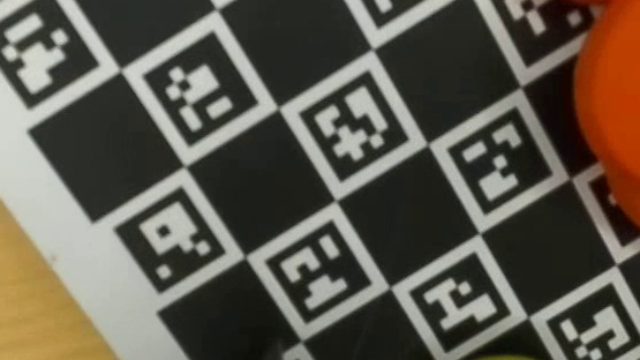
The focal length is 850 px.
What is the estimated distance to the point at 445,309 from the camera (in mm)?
162

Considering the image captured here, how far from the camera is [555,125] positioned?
157mm

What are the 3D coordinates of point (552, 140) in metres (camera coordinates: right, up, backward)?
(0.044, 0.007, -0.158)

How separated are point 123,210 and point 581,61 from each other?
84 mm

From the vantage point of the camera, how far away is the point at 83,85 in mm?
152

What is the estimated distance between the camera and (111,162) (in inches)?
6.09

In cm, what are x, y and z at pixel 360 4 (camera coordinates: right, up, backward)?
(0.7, 3.1, -15.3)

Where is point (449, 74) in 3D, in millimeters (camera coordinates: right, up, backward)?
(24, 19, -155)

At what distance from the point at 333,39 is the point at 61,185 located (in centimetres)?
5.5

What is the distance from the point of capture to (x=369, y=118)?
0.16m

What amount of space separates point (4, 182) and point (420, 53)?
0.08 m

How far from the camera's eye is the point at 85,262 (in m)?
0.16

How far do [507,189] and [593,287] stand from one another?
0.03 metres

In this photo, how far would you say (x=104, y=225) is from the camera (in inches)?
6.15

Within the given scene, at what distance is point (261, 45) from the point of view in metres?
0.15

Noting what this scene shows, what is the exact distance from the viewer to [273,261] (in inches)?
6.25

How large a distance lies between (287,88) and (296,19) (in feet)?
0.04
